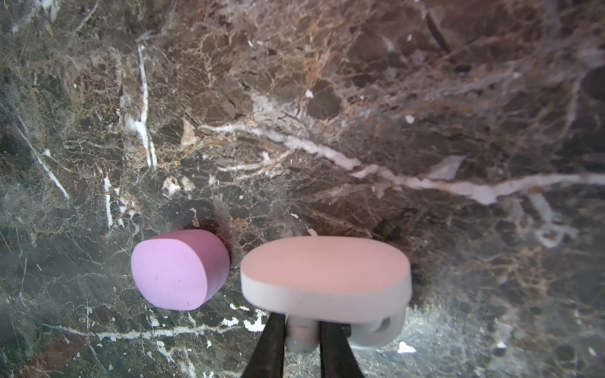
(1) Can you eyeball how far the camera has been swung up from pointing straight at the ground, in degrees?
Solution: 21
